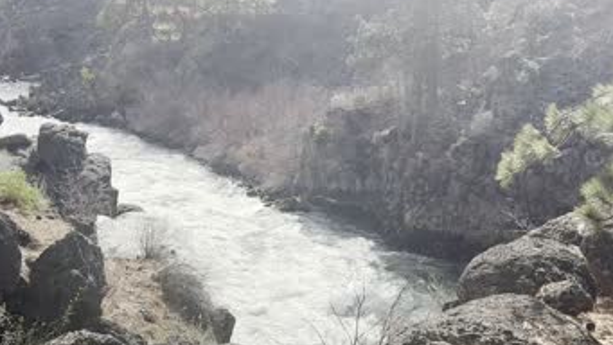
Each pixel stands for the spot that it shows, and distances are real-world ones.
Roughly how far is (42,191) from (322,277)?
22.7 ft

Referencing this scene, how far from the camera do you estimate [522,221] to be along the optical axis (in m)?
20.0

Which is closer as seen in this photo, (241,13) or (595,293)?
(595,293)

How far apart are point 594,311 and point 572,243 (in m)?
2.01

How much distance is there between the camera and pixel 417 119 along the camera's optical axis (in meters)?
25.7

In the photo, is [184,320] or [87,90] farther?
[87,90]

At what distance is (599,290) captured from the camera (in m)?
8.58

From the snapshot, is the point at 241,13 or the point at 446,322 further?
the point at 241,13

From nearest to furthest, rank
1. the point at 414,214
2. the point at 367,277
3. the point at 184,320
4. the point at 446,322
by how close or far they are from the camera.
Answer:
1. the point at 446,322
2. the point at 184,320
3. the point at 367,277
4. the point at 414,214

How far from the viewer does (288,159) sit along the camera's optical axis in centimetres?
2943

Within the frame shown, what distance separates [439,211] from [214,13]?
12.5 metres

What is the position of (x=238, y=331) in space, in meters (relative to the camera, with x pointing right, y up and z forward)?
(-1.23, -2.86, 14.31)

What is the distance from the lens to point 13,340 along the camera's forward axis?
7.29m

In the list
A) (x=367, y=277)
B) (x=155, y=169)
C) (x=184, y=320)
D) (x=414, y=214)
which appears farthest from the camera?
(x=155, y=169)

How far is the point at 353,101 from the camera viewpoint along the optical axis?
29000 millimetres

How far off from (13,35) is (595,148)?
45.4 meters

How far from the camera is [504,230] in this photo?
21.0m

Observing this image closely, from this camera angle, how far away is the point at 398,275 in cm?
1905

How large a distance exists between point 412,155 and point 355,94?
5.28 metres

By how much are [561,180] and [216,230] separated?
903 centimetres

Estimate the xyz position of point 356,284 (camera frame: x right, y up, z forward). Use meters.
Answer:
(1.13, -2.53, 17.98)

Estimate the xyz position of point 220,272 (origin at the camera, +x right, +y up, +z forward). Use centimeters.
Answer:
(-193, -222, 1766)

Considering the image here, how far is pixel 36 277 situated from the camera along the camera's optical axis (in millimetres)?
8338
